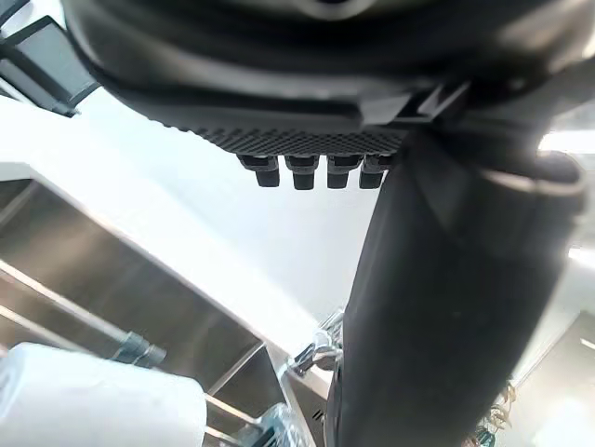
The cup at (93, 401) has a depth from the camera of seventeen centimetres.
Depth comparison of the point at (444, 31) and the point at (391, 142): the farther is the point at (391, 142).
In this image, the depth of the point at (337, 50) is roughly four centimetres.
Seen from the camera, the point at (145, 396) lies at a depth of nineteen centimetres.
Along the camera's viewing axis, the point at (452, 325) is five centimetres out.
